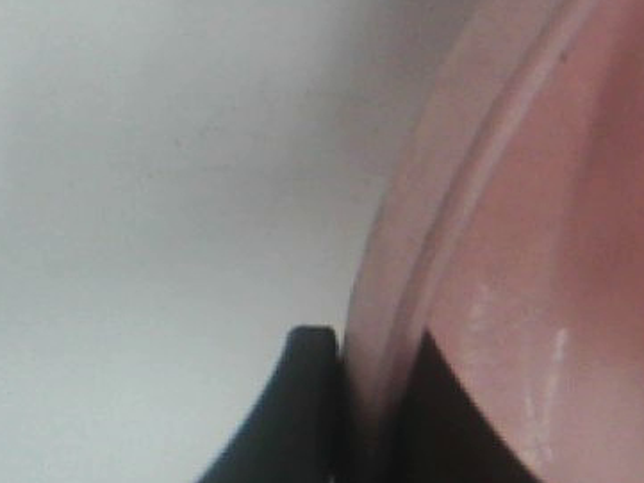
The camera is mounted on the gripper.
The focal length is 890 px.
[request] Estimate how far from the lens the spot at pixel (402, 412) is. Use m.
[reply] 0.095 meters.
[request] Give me the depth of the spot at pixel (329, 300). Use m.
[reply] 0.188 meters.
[request] Give me the range from the camera to the pink plate @ (618, 212). Use m.
[reply] 0.118 meters.
[request] Distance between the pink plate @ (618, 212) and the spot at pixel (329, 300) please
Use m.
[reply] 0.081 meters.
[request] dist the spot at pixel (147, 462) to the spot at pixel (61, 382)? Use m.
[reply] 0.026 meters.
